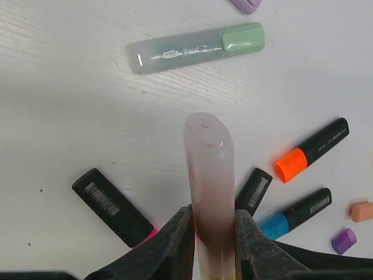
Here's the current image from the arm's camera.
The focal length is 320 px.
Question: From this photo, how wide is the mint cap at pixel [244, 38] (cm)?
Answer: I'd say 2.3 cm.

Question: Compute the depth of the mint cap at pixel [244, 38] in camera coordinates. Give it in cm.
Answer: Estimated at 26.8 cm.

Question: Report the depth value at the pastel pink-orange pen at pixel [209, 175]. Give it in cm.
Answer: The pastel pink-orange pen at pixel [209, 175] sits about 12.1 cm away.

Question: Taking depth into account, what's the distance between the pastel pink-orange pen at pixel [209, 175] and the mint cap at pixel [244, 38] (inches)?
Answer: ~7.4 in

